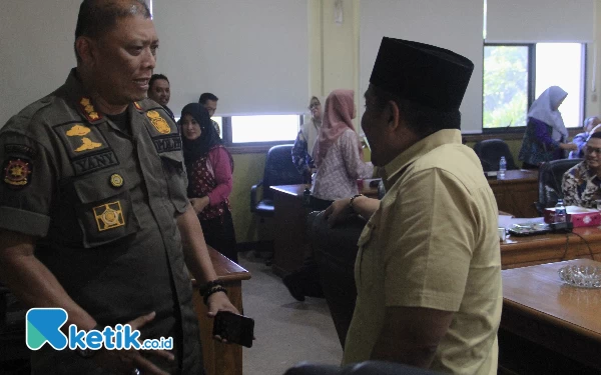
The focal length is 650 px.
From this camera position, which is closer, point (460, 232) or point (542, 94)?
point (460, 232)

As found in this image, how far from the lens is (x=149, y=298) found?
1441 mm

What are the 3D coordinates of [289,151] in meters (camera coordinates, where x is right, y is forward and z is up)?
(-0.10, 5.98, 0.33)

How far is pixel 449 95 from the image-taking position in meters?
1.20

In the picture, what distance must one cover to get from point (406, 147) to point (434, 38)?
6.04m

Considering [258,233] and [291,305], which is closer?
[291,305]

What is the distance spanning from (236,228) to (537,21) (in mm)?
4179

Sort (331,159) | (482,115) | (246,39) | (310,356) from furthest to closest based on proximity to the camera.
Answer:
1. (482,115)
2. (246,39)
3. (331,159)
4. (310,356)

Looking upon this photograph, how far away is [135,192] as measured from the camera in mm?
1453

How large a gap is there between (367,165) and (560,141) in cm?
331

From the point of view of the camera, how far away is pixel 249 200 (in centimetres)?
629

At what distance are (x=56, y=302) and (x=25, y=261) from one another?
102 mm

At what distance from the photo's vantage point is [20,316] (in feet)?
8.68

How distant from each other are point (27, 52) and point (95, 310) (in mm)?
3491

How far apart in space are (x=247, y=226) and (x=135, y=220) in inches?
195

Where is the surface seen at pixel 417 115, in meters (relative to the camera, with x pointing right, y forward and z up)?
(0.22, 1.20, 0.13)

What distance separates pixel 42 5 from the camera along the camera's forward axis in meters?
4.38

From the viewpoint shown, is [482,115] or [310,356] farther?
[482,115]

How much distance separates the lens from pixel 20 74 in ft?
14.2

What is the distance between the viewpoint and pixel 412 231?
1085 millimetres

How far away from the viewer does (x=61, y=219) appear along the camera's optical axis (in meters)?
1.35

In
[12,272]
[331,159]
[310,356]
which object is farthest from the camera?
[331,159]

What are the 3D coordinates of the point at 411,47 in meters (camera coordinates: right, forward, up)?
(0.21, 1.21, 0.26)
